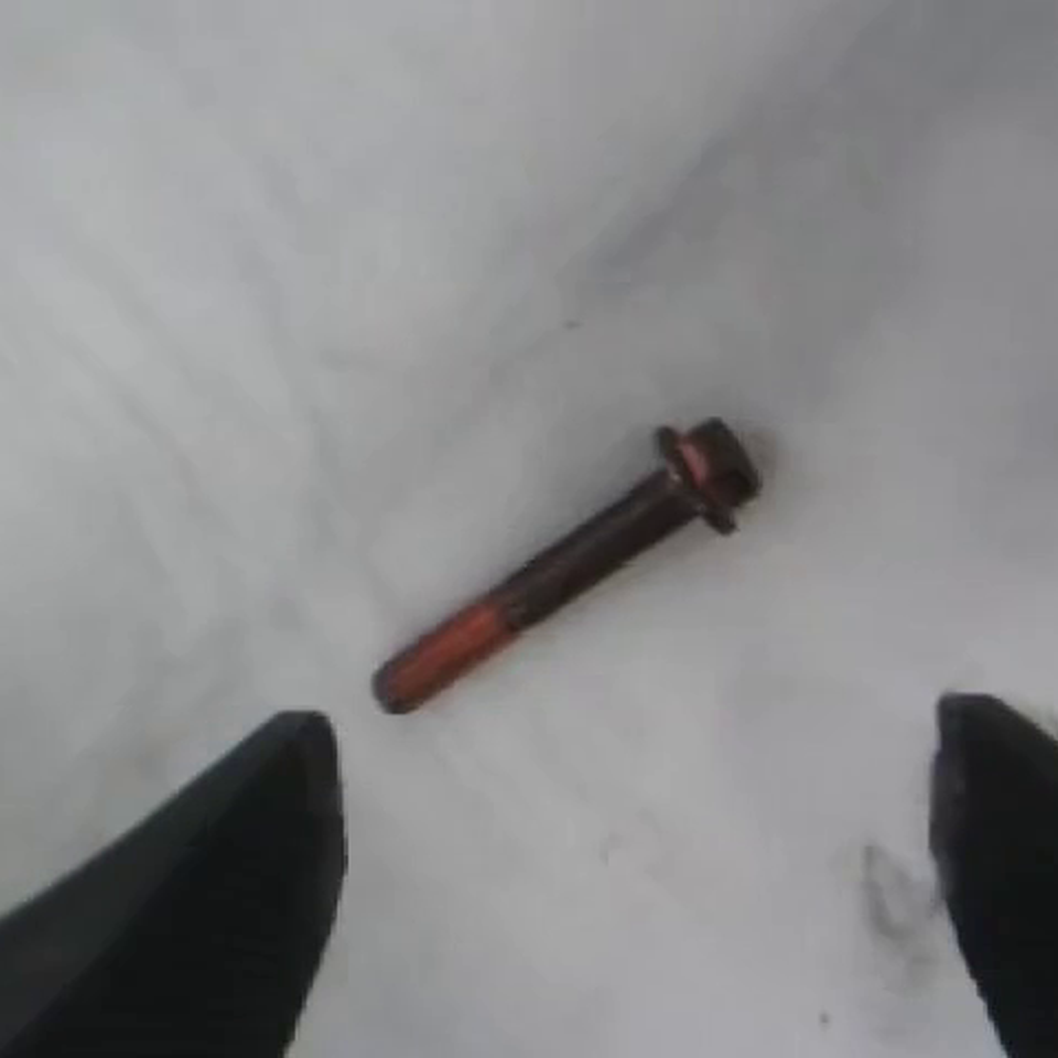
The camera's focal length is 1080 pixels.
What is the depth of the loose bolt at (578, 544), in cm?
20.2
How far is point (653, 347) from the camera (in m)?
0.19
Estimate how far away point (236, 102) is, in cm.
19.1
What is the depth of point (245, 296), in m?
0.20
